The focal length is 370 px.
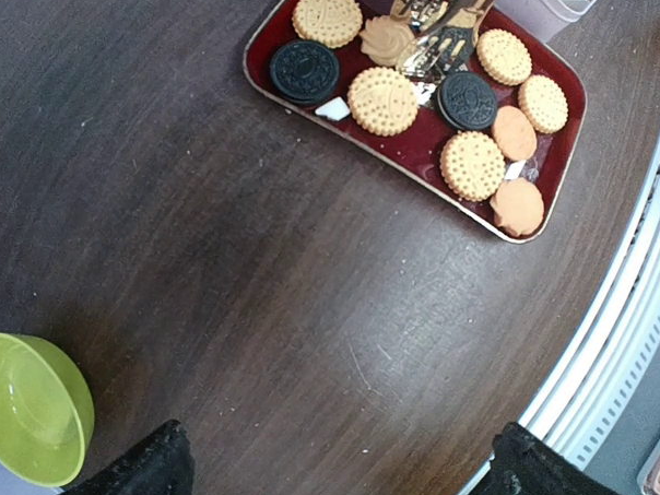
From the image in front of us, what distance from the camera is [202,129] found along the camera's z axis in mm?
228

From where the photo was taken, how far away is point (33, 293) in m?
0.21

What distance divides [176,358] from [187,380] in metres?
0.02

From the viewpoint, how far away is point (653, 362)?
0.27 meters

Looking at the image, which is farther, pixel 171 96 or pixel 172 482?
pixel 171 96

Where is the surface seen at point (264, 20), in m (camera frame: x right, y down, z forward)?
(-0.044, -0.151, 0.211)

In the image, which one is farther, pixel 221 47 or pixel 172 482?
pixel 221 47

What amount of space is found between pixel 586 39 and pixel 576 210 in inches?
7.06

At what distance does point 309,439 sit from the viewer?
23.8 centimetres

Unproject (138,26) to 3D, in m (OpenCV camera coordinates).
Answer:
(-0.146, -0.168, 0.220)

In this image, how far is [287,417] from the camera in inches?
9.29

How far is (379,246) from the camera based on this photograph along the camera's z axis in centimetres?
24.1

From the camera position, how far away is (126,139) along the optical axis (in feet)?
0.73

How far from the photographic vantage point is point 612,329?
10.45 inches

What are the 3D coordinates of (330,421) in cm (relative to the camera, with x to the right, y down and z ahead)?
(0.0, 12.2, 23.9)

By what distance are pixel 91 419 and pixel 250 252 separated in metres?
0.16

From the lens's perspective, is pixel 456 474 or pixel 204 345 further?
pixel 456 474

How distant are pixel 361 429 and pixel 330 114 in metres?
0.22

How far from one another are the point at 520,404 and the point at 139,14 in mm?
435

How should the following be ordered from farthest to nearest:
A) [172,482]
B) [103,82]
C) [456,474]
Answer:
[456,474] → [103,82] → [172,482]

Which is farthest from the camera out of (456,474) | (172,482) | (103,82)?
(456,474)

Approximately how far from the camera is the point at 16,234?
0.21 metres

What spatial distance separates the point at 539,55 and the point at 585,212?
137 mm
